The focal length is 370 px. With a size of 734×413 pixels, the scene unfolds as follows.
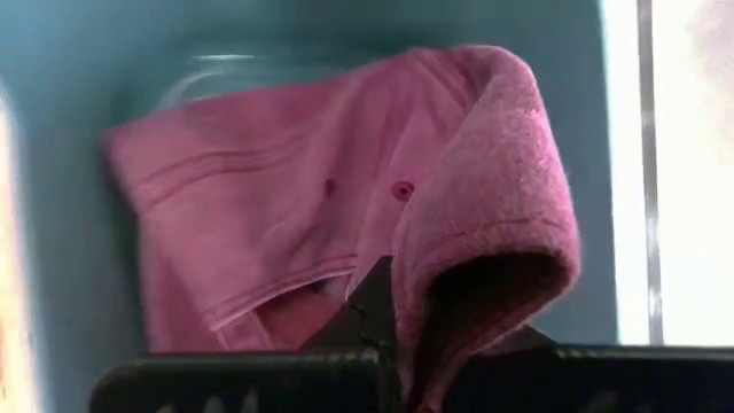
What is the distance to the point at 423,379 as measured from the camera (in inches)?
2.78

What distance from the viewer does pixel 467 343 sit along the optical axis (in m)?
0.062

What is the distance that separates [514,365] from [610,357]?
13 millimetres

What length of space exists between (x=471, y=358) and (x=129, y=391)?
0.150 feet

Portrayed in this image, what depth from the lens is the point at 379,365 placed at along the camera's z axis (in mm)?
34

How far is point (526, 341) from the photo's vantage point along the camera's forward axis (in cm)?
6.1

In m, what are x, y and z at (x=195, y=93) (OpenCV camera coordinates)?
(-0.089, -0.056, 0.183)

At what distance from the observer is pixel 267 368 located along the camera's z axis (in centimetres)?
3.4

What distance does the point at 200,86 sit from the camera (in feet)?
0.603

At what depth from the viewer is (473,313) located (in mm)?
70

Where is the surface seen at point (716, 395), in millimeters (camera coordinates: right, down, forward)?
(33, 18, 35)

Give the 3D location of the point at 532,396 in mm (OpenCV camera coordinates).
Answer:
(18, 21, 41)

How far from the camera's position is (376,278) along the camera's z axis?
0.087 m

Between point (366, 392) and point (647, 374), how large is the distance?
0.027 meters

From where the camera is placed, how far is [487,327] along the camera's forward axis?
65mm
